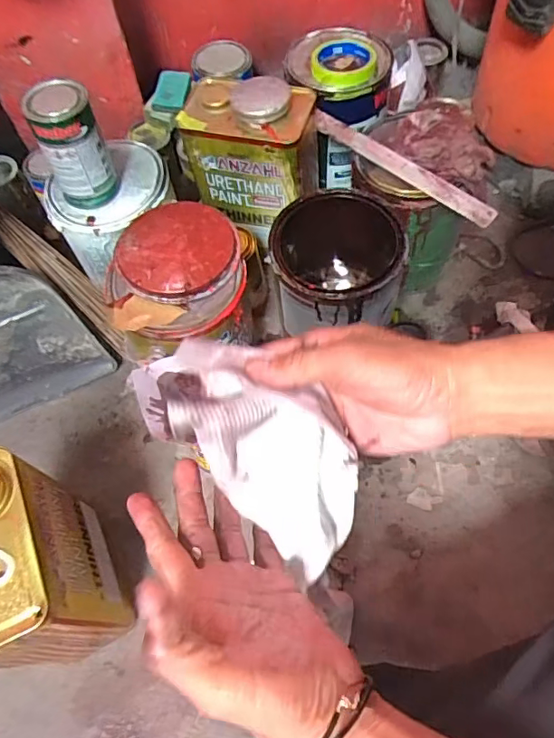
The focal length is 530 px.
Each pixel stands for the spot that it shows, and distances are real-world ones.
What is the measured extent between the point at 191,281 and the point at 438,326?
15.78 inches

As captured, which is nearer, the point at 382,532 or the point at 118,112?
the point at 382,532

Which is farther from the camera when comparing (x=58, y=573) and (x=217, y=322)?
(x=217, y=322)

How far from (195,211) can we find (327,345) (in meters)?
0.350

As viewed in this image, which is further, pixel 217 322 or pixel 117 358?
pixel 117 358

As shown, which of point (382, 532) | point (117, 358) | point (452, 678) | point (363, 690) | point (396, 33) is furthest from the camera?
point (396, 33)

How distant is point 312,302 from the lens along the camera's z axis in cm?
61.5

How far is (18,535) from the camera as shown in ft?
1.439

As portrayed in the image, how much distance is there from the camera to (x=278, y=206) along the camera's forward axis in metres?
0.726

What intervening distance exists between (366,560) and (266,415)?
0.385 m

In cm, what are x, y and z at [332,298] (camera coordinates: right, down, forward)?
(6.3, -8.0, 59.8)

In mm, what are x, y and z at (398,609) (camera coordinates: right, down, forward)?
(142, 281, 618)

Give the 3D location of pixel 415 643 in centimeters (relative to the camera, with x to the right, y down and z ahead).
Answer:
(15.5, 30.9, 59.5)

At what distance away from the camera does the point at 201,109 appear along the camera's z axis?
663 millimetres

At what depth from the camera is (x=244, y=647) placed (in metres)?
0.279

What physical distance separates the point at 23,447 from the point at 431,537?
54.5cm

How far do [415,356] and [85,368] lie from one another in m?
0.560

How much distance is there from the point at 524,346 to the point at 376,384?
0.311 feet

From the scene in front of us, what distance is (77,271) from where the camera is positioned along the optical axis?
30.20 inches

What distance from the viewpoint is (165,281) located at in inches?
22.60

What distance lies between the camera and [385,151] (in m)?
0.676

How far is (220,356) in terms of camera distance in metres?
0.345

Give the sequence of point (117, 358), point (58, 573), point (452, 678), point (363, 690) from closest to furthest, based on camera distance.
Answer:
point (363, 690) < point (452, 678) < point (58, 573) < point (117, 358)
